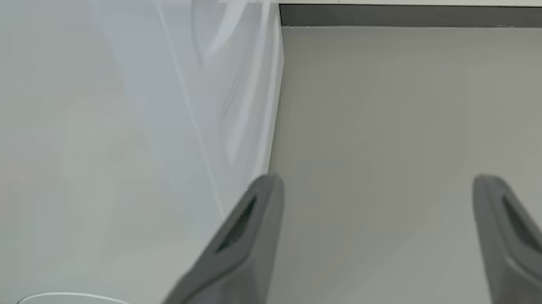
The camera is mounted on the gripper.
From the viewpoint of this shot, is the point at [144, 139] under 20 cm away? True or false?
False.

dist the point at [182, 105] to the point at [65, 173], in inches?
Roughly 3 in in a straight line.

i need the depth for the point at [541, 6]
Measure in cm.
It's 78 cm away.

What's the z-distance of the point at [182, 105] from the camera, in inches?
Its depth is about 12 in.

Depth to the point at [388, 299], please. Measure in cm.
About 50 cm.

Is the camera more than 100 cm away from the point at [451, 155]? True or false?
False.

